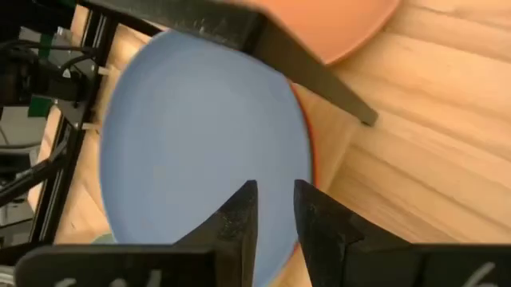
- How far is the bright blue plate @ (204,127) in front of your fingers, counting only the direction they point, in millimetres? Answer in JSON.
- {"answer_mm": 101}
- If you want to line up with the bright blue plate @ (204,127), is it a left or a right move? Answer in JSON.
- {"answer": "left"}
